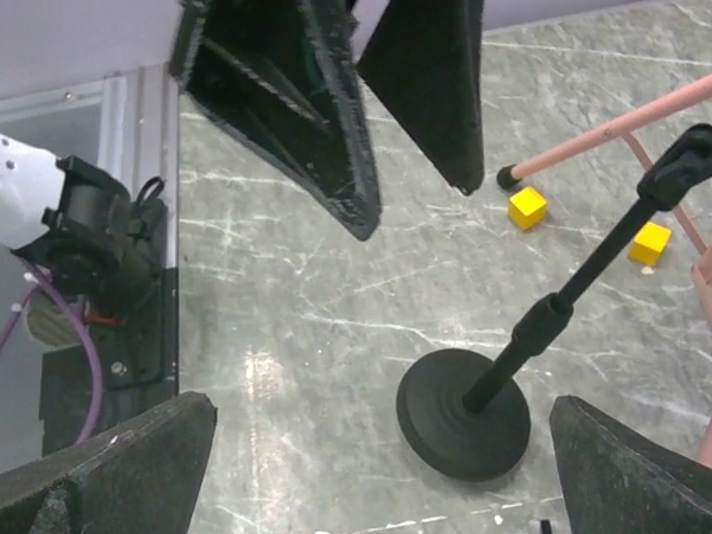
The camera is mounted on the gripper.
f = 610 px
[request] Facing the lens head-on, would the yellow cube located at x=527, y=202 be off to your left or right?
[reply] Left.
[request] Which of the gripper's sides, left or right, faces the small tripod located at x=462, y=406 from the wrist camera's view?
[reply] Right.
